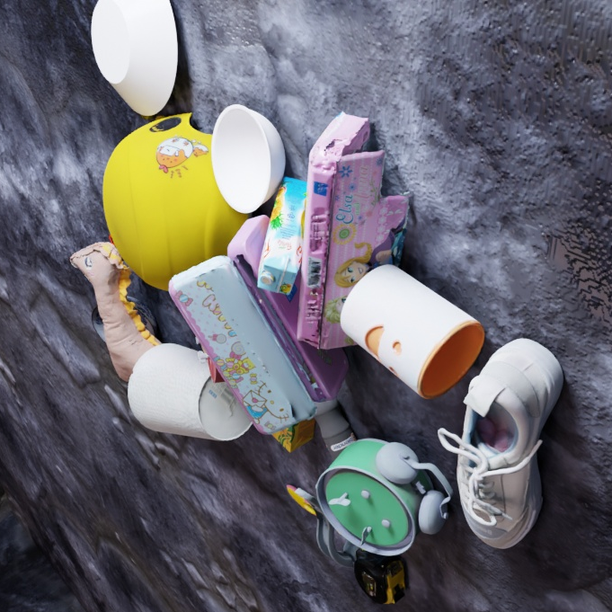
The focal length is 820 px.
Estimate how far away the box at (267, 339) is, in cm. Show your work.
Endpoints: (213, 257), (314, 417)
Actual span ≈ 19.8 cm
Span in pixels = √((314 - 213)² + (417 - 257)²) = 189 px
Depth = focal length · actual span / span in pixels = 820 · 19.8 / 189 = 85.9 cm
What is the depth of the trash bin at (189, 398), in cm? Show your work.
Endpoints: (130, 409), (245, 409)
Actual span ≈ 16.3 cm
Span in pixels = 245 - 130 = 115 px
Depth = focal length · actual span / span in pixels = 820 · 16.3 / 115 = 116.2 cm
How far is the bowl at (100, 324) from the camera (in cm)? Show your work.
Endpoints: (91, 321), (153, 317)
Actual span ≈ 10.1 cm
Span in pixels = √((153 - 91)² + (321 - 317)²) = 62 px
Depth = focal length · actual span / span in pixels = 820 · 10.1 / 62 = 133.6 cm
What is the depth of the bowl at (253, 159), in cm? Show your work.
Endpoints: (243, 105), (243, 213)
Actual span ≈ 11.4 cm
Span in pixels = 213 - 105 = 108 px
Depth = focal length · actual span / span in pixels = 820 · 11.4 / 108 = 86.6 cm
